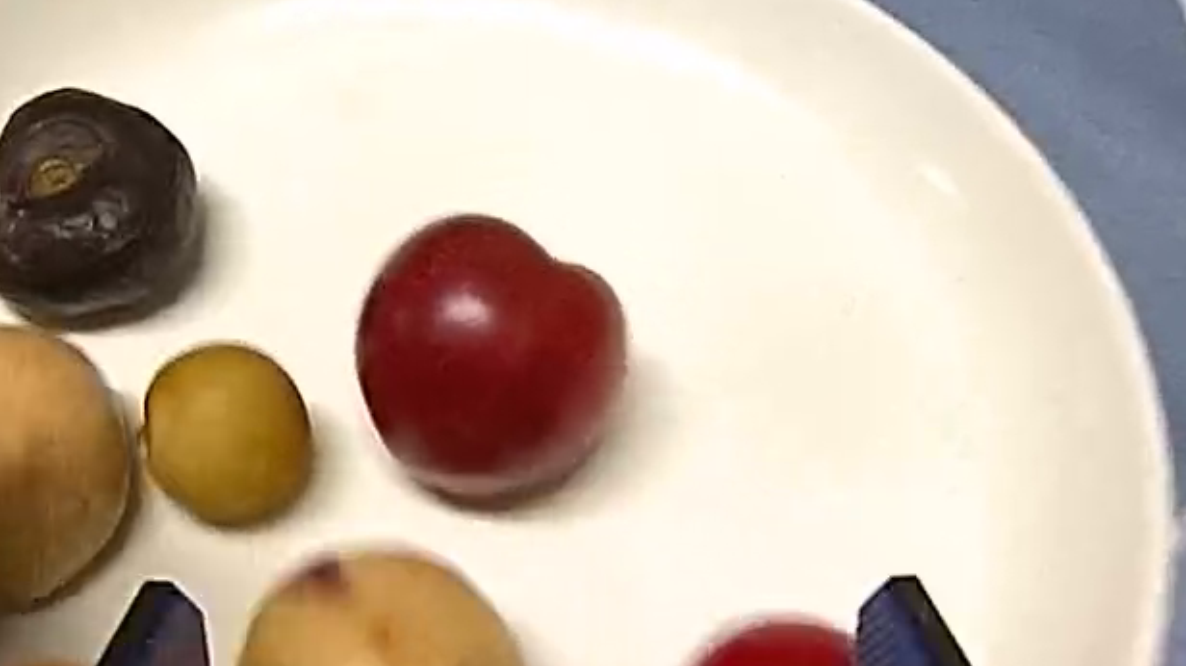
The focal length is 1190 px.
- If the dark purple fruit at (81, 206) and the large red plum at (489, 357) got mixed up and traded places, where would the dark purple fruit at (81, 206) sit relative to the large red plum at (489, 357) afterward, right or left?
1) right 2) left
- 1)
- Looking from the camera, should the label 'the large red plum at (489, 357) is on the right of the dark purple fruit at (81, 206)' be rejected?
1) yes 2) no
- 2)
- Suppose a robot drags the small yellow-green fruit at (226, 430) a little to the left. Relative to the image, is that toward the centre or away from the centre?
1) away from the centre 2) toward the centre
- 1)
